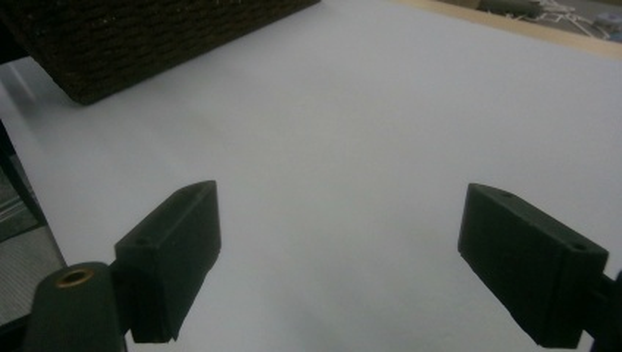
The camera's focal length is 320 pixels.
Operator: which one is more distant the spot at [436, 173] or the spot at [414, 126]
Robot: spot at [414, 126]
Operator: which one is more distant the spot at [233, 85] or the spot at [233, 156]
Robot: spot at [233, 85]
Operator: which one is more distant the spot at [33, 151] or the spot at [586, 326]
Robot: spot at [33, 151]
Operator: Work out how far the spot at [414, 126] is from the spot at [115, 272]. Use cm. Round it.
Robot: 26
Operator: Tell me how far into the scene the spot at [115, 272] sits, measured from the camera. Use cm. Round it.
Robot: 7
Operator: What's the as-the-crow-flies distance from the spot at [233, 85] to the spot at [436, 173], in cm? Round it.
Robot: 23
